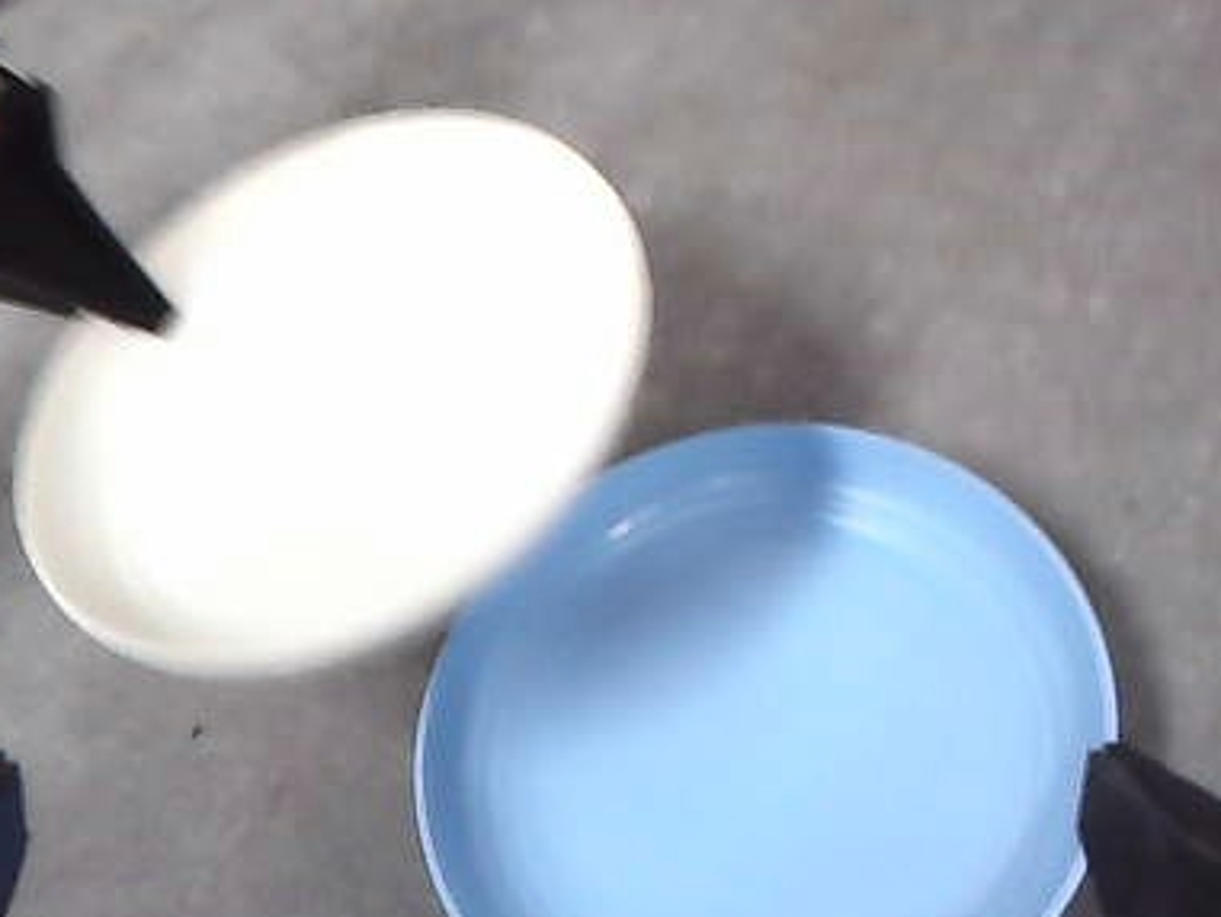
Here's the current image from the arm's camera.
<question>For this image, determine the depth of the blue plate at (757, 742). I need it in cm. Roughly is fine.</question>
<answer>42</answer>
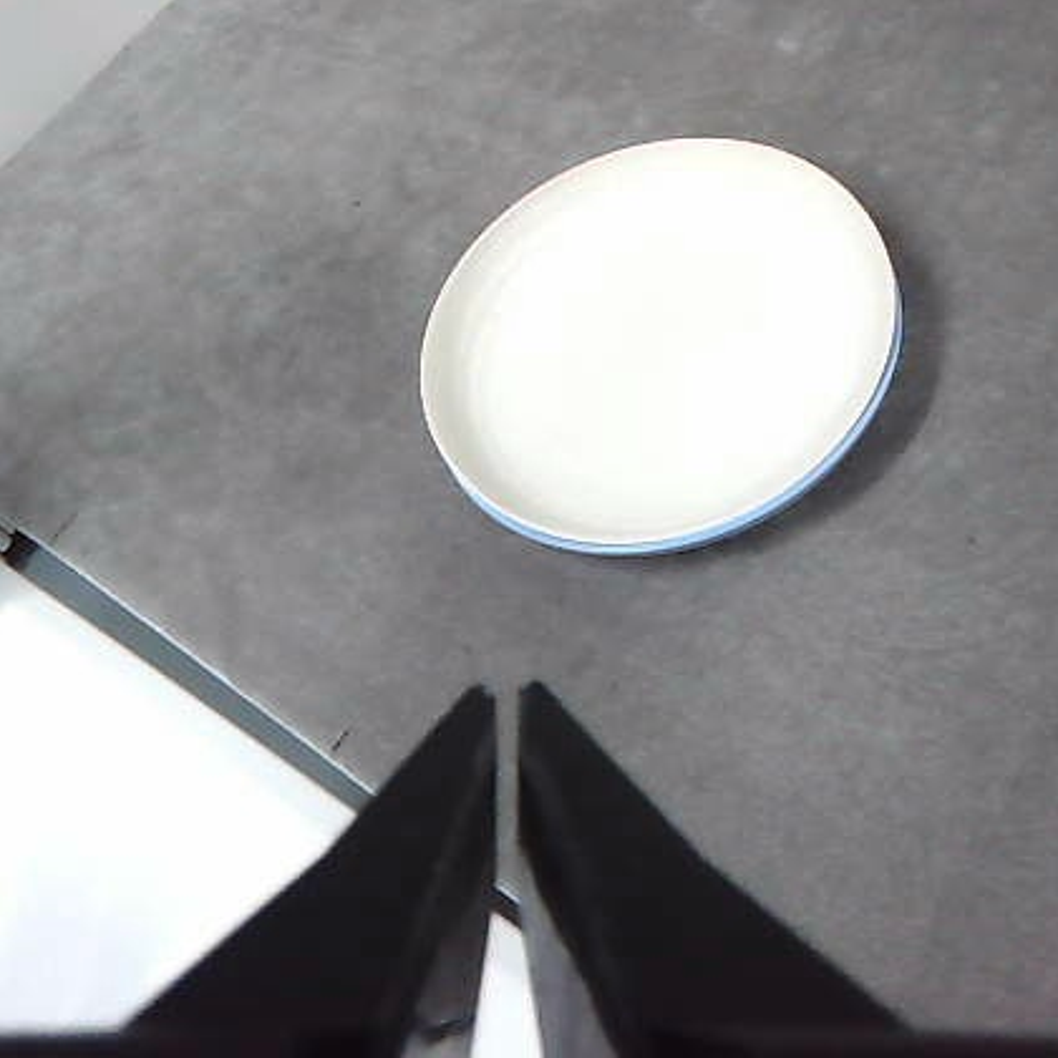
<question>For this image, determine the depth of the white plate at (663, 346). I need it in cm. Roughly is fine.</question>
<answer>49</answer>
